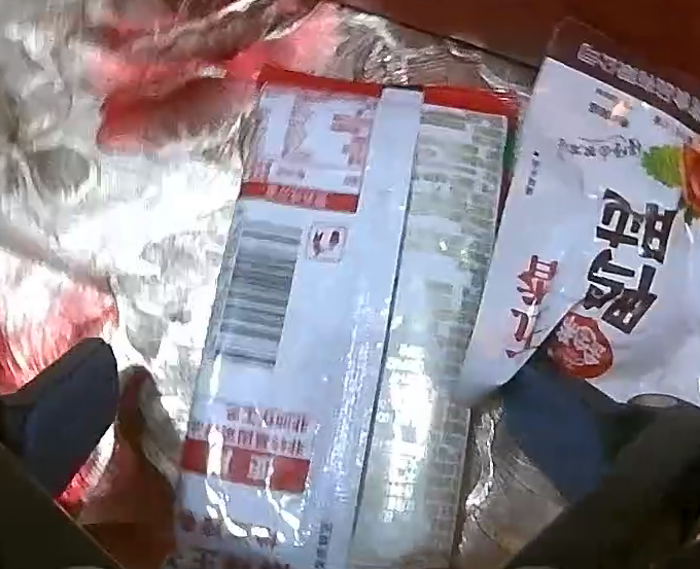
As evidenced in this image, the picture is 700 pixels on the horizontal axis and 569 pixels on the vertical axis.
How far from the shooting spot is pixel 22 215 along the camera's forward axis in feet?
0.586

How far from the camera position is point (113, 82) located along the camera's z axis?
0.620 ft

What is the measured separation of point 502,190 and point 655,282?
38 millimetres

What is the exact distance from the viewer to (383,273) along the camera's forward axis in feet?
0.512

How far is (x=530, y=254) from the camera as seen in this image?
0.494ft

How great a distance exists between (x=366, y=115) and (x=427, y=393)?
6.1cm

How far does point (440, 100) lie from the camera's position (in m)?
0.167

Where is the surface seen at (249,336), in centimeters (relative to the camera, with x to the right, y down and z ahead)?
(-2.0, 1.1, 15.5)

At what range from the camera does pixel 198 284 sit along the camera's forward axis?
17.2 cm

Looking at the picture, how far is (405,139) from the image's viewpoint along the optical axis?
0.536ft

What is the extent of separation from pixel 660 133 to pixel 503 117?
0.036 meters

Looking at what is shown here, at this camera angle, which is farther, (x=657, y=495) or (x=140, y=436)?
(x=140, y=436)

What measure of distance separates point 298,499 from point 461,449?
1.33 inches

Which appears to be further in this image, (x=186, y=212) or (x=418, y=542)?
(x=186, y=212)

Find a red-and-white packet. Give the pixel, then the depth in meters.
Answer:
[350,288], 0.155 meters

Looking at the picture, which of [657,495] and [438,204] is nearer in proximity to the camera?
[657,495]

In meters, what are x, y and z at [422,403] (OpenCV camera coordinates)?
(0.014, 0.024, 0.151)

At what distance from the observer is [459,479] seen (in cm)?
15.1
